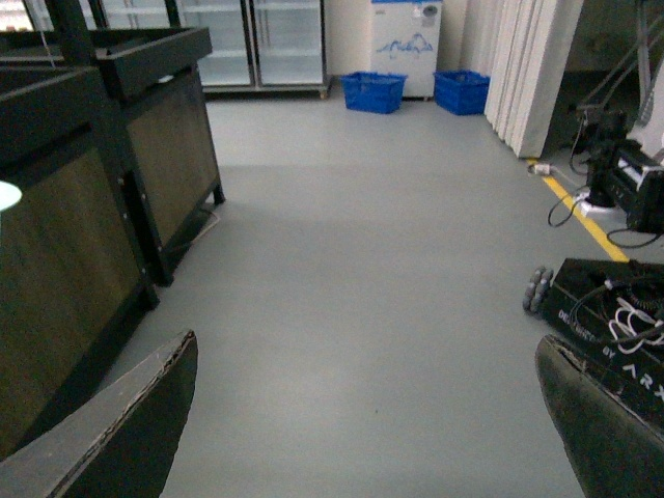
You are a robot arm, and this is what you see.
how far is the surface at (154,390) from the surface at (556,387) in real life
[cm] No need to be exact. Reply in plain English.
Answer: The distance of the surface at (556,387) from the surface at (154,390) is about 9 cm.
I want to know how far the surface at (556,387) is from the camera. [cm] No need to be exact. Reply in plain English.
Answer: Seen from the camera, the surface at (556,387) lies at a depth of 9 cm.
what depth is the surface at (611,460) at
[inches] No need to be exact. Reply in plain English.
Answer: The camera sees the surface at (611,460) at a depth of 3 in.
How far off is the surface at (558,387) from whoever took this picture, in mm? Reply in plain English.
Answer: In camera coordinates, the surface at (558,387) has a depth of 91 mm.
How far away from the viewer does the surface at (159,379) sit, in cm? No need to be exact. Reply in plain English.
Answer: The surface at (159,379) is at a depth of 8 cm.
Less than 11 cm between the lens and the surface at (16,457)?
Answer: Yes
